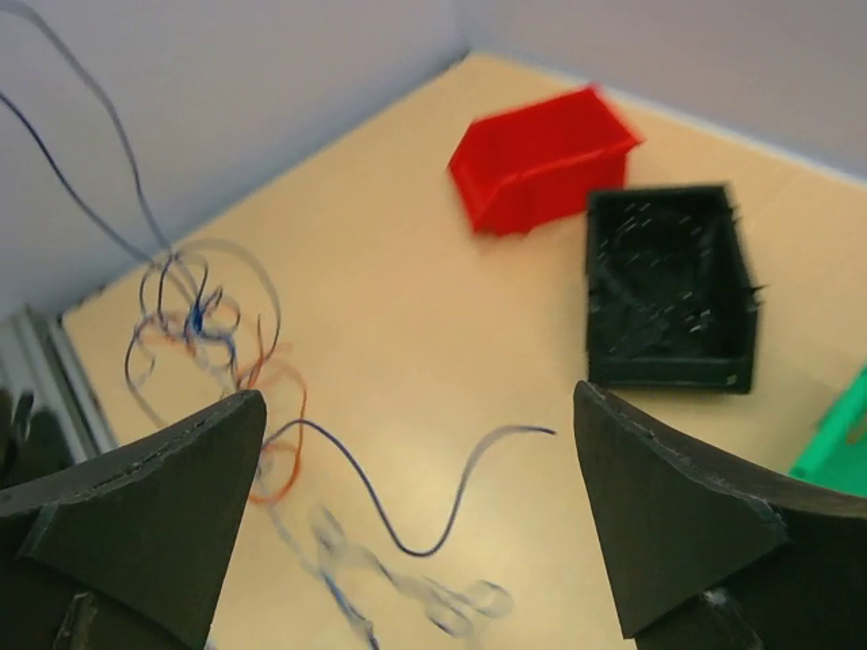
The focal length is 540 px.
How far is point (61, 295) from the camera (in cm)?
68.8
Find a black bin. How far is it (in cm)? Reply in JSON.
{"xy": [672, 308], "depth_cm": 47.4}
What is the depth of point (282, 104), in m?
0.732
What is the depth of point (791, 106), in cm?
54.4
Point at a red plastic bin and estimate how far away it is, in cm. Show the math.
Position in the image: (512, 149)
Endpoints: (459, 191), (629, 128)
Apparent size = √((629 − 459)² + (191 − 128)²) = 181 px
Actual size ≈ 19.0 cm
Depth = focal length × actual size ÷ apparent size = 540 × 19.0 ÷ 181 = 56.7 cm
